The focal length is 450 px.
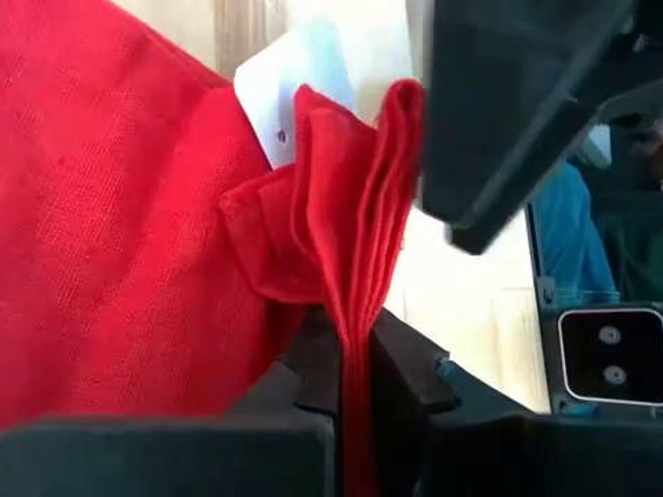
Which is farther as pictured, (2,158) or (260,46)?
(260,46)

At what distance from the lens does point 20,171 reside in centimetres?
8.4

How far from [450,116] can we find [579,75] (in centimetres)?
2.4

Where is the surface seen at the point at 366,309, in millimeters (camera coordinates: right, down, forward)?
(7, 13, 91)

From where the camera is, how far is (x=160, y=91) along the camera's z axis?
106 mm

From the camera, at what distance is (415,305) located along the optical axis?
6.65 inches

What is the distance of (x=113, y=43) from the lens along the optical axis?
101 millimetres

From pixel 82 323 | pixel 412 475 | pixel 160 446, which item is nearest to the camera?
pixel 160 446

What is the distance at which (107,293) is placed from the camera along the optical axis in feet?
0.291

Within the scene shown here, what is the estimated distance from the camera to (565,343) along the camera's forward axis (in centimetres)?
23.0

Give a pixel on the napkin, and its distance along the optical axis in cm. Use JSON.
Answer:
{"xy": [343, 316], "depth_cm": 9.2}

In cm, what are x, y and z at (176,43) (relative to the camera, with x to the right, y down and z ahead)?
(-4.1, -5.3, 11.4)

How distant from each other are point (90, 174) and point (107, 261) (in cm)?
1.9

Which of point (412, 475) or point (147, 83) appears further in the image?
point (147, 83)

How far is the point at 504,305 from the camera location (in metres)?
0.220

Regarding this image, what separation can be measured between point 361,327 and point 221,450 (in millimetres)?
57

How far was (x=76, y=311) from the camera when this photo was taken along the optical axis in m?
0.084

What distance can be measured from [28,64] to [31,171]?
0.024 meters
